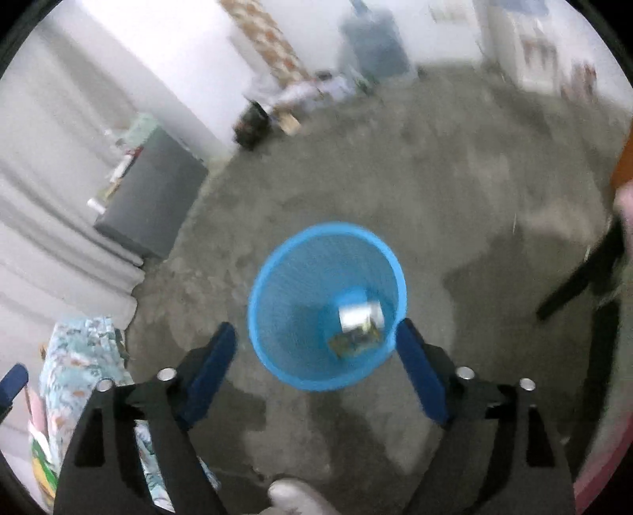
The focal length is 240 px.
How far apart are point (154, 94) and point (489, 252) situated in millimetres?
1469

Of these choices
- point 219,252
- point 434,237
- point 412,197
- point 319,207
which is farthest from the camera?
point 219,252

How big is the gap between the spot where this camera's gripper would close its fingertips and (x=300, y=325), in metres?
0.350

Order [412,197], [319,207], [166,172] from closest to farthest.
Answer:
1. [412,197]
2. [319,207]
3. [166,172]

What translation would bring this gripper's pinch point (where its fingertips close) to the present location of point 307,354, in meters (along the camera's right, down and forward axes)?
(-0.013, 0.134, 0.291)

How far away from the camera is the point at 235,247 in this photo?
804 millimetres

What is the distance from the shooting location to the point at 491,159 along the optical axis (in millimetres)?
497

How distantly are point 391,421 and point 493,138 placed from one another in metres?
0.793

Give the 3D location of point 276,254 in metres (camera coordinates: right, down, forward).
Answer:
(-0.063, -0.012, 0.407)

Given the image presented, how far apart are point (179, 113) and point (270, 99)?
482 millimetres

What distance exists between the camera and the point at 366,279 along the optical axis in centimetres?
48.0

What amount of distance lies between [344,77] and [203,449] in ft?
5.014

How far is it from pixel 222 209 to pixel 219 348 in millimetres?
966

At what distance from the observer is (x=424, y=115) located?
676mm

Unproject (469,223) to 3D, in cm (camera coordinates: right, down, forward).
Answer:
(35.6, -8.5, 47.1)

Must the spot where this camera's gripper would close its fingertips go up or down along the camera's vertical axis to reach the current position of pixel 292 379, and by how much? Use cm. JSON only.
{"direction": "down", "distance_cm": 12.8}

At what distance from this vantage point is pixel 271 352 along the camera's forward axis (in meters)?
0.361

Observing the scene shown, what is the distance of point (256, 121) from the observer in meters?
0.991

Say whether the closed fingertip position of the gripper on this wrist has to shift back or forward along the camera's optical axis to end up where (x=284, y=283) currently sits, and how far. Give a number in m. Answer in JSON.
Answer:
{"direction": "forward", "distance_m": 0.307}

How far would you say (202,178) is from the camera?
1.170m

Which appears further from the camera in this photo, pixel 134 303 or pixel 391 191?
pixel 134 303

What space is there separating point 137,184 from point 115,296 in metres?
0.568

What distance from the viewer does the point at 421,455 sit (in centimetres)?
32.1

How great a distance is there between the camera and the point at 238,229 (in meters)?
0.839

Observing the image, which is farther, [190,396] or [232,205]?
[232,205]

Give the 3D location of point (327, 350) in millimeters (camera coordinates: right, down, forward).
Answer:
(27, 184, 478)

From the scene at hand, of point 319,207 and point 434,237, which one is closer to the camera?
point 434,237
